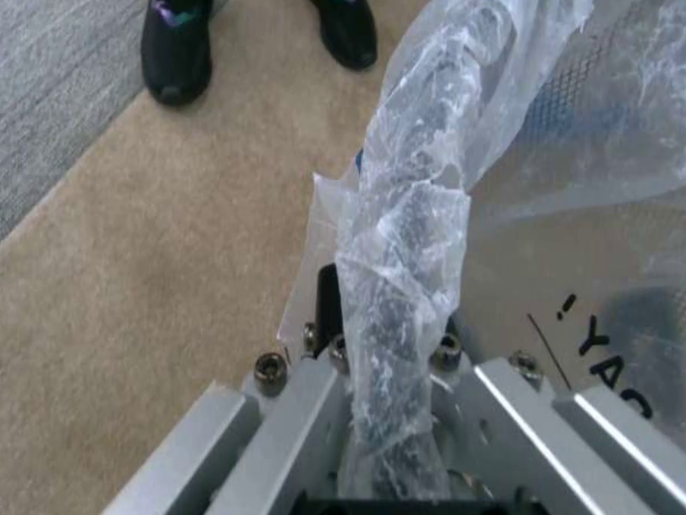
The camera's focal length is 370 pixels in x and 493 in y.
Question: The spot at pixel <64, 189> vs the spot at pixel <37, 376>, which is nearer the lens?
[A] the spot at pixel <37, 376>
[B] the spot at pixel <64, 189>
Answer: [A] the spot at pixel <37, 376>

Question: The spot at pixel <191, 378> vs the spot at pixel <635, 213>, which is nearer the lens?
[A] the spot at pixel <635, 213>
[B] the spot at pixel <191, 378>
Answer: [A] the spot at pixel <635, 213>

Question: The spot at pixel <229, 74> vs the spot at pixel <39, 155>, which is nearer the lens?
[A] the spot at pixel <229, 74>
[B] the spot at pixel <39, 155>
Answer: [B] the spot at pixel <39, 155>

